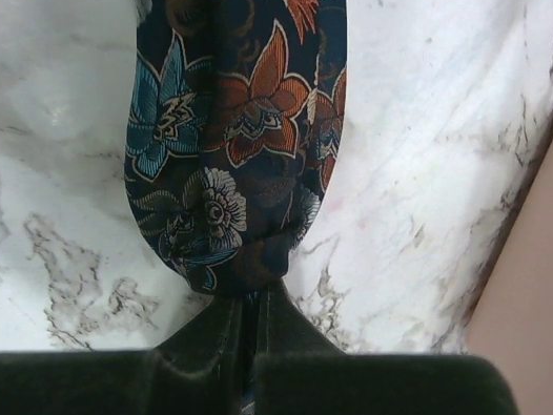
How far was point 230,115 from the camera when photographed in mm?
103

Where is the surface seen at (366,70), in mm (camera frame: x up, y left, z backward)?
(45, -29, -137)

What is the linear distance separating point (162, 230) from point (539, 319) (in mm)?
190

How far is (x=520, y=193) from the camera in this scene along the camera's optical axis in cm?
20.9

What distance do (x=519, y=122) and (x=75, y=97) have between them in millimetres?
171

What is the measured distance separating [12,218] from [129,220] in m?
0.035

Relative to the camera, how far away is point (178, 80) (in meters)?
0.107

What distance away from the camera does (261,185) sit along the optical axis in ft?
0.352

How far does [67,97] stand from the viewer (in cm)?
11.1

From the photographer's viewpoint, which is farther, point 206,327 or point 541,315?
point 541,315

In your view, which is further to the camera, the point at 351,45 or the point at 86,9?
the point at 351,45

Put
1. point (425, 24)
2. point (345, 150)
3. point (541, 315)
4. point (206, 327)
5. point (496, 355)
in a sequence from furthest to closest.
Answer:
1. point (496, 355)
2. point (541, 315)
3. point (345, 150)
4. point (425, 24)
5. point (206, 327)

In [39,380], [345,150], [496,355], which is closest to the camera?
[39,380]

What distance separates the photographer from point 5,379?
32mm

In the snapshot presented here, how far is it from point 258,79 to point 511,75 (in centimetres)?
11.2

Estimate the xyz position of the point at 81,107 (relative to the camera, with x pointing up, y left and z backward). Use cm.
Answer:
(2.8, 5.4, -11.4)

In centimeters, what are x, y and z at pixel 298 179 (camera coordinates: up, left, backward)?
(0.8, -0.6, -11.2)

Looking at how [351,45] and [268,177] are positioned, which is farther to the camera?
[351,45]

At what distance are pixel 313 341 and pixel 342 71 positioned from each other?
7.6 cm

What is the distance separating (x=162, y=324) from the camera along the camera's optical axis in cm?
17.9

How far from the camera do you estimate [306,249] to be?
0.181 m

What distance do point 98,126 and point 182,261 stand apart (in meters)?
0.046

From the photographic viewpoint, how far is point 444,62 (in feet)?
0.475
